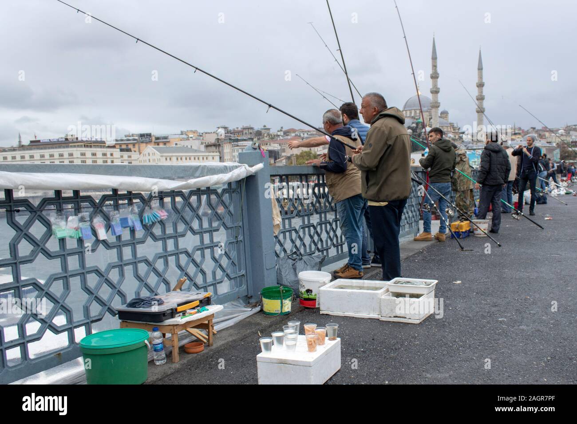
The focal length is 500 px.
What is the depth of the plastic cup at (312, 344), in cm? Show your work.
Edge pixels: (311, 333), (312, 352)
Real span ≈ 12.2 cm
Span in the image = √((312 - 311)² + (352 - 333)²) = 19 px
Depth = focal length × real span / span in the image = 500 × 12.2 / 19 = 321.1 cm
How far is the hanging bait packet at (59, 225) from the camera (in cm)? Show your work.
Edge pixels: (54, 212), (59, 239)
Real span ≈ 18.7 cm
Span in the image = √((59 - 54)² + (239 - 212)²) = 27 px
Depth = focal length × real span / span in the image = 500 × 18.7 / 27 = 346.3 cm
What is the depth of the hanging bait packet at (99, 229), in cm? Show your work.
Edge pixels: (96, 216), (104, 240)
Real span ≈ 19.1 cm
Span in the image = √((104 - 96)² + (240 - 216)²) = 25 px
Depth = focal length × real span / span in the image = 500 × 19.1 / 25 = 382.0 cm
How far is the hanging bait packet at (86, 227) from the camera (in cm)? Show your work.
Edge pixels: (83, 212), (87, 239)
Real span ≈ 20.0 cm
Span in the image = √((87 - 83)² + (239 - 212)²) = 27 px
Depth = focal length × real span / span in the image = 500 × 20.0 / 27 = 370.4 cm
